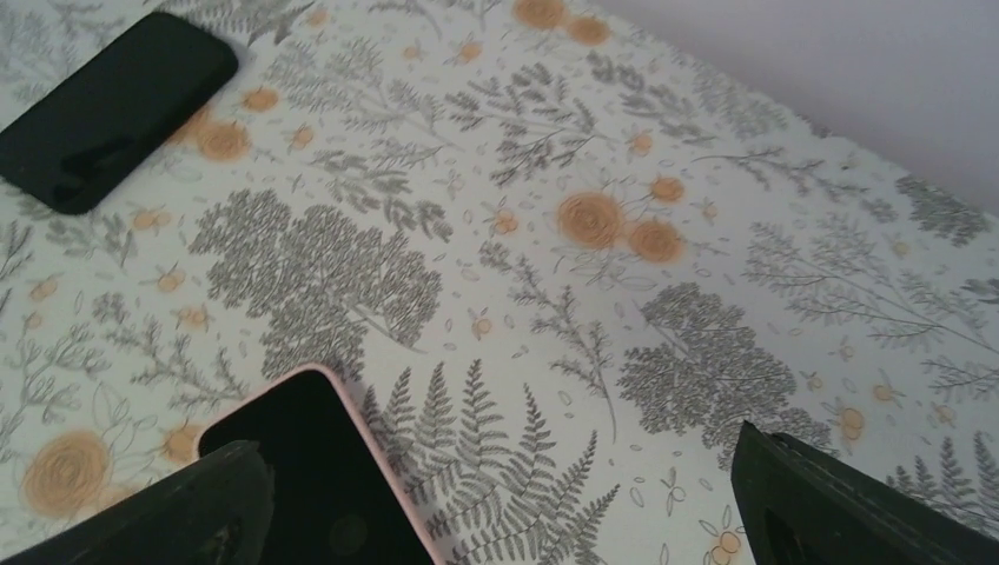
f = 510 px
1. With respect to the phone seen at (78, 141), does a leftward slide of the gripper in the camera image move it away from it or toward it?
Toward it.
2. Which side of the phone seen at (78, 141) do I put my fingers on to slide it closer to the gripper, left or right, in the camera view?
Left.
